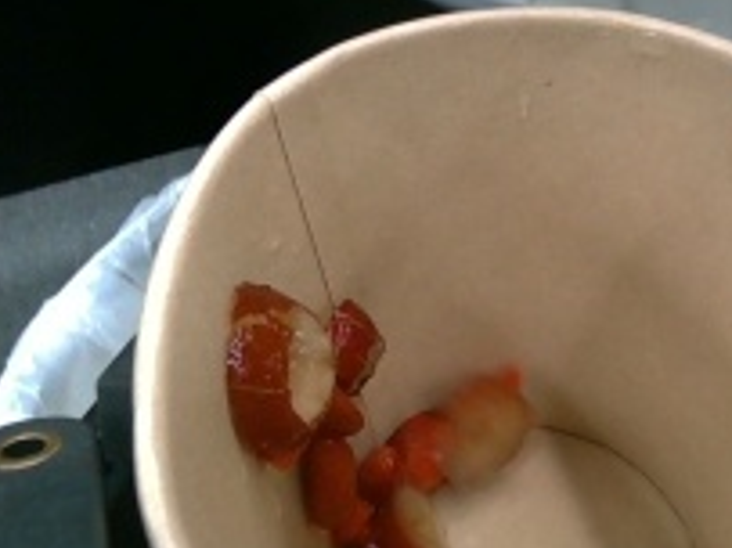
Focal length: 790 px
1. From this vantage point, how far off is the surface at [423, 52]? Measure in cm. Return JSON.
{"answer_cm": 9.5}
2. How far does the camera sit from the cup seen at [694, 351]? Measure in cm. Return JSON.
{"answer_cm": 12.3}
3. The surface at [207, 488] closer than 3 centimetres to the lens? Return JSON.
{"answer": false}
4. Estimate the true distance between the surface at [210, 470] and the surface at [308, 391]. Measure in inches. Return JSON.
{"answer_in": 0.7}
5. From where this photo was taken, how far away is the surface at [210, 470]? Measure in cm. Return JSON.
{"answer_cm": 7.6}
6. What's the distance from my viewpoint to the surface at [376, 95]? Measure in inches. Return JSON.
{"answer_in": 3.8}
